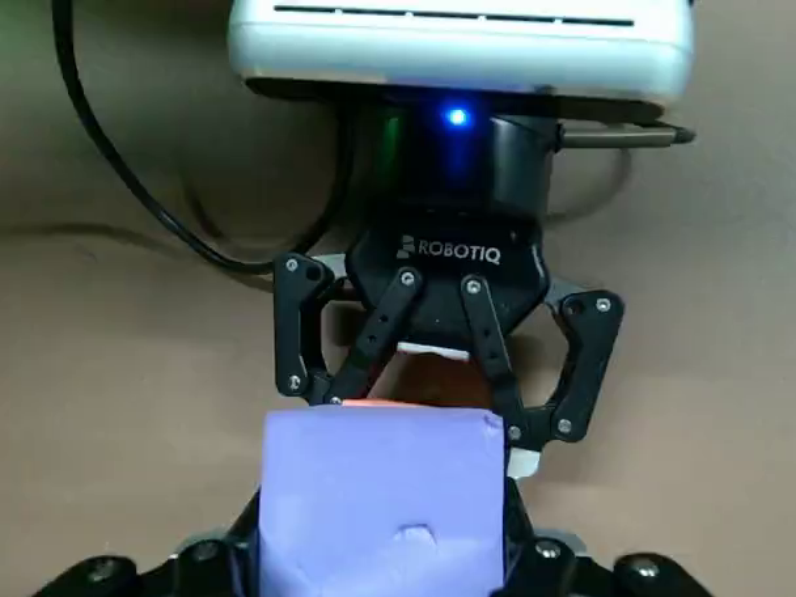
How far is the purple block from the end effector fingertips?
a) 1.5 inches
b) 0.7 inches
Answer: a) 1.5 inches
